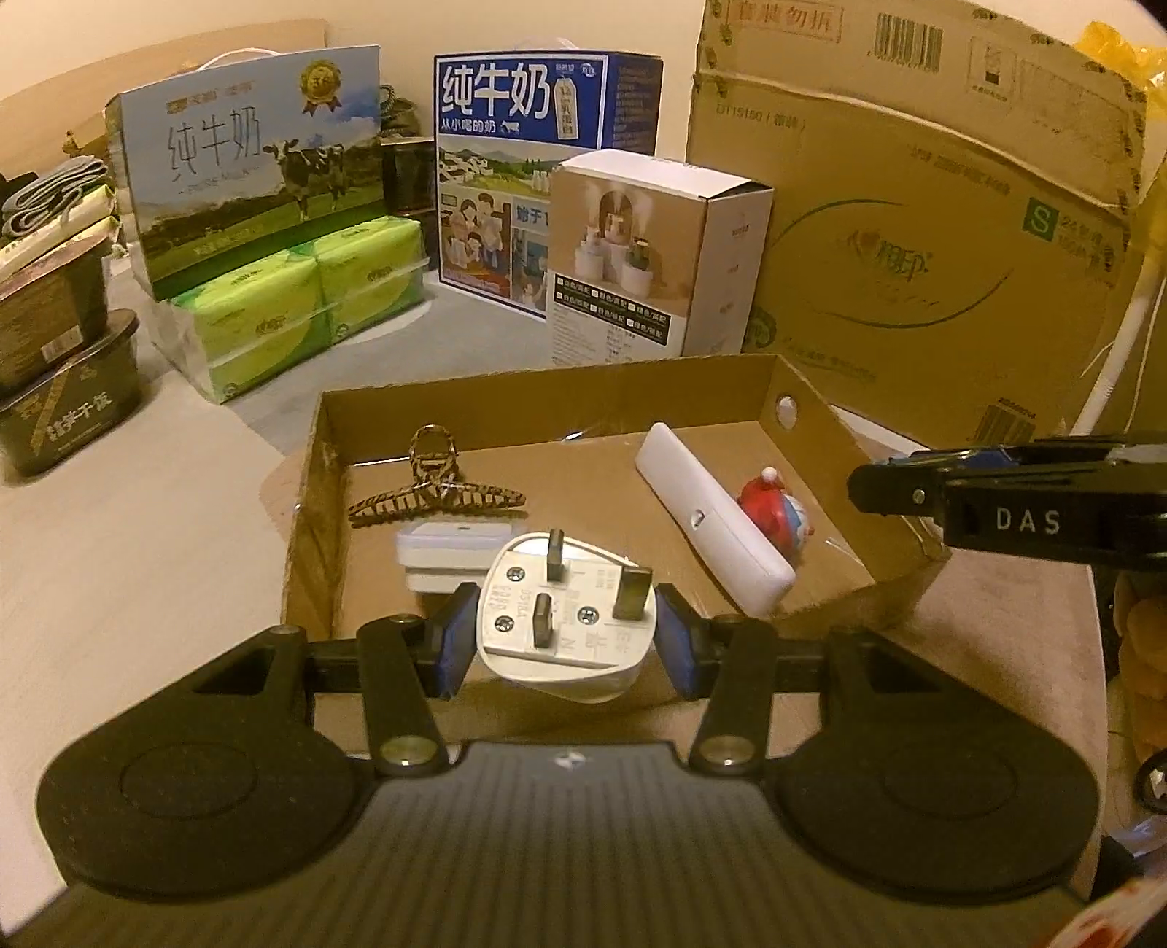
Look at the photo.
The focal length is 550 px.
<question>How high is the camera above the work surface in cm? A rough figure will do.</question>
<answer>25</answer>
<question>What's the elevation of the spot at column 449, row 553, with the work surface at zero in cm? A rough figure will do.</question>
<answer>5</answer>
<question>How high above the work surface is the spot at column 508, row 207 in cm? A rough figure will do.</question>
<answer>11</answer>
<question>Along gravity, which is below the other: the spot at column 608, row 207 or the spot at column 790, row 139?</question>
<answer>spot at column 608, row 207</answer>
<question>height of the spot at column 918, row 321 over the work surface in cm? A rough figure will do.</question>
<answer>11</answer>
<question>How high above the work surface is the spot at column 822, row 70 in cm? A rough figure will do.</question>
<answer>29</answer>
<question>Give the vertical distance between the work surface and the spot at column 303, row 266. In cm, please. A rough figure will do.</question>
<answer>9</answer>
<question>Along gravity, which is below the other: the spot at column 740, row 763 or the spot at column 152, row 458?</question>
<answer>spot at column 152, row 458</answer>
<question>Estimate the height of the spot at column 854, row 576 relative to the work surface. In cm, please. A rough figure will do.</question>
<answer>0</answer>
